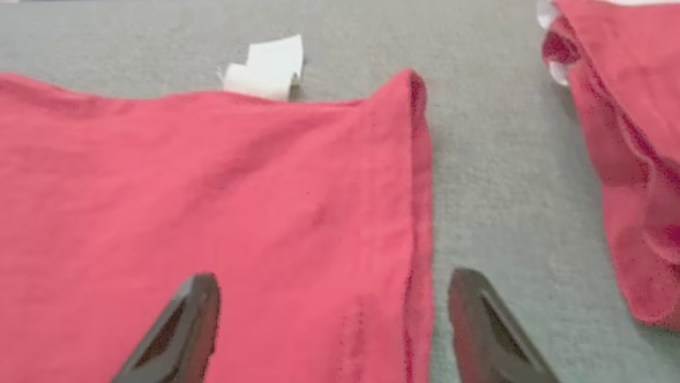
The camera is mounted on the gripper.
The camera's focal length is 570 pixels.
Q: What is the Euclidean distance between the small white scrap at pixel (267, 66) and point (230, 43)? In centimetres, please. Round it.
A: It's about 4 centimetres.
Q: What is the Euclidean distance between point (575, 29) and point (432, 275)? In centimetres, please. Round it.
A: It's about 9 centimetres.
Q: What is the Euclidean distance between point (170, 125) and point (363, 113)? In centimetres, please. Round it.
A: It's about 7 centimetres.
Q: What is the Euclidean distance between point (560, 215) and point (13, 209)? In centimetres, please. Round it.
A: It's about 18 centimetres.
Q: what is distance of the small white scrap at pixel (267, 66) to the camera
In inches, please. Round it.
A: Around 10 inches.
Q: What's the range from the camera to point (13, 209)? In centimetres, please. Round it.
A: The camera is 18 centimetres from point (13, 209).
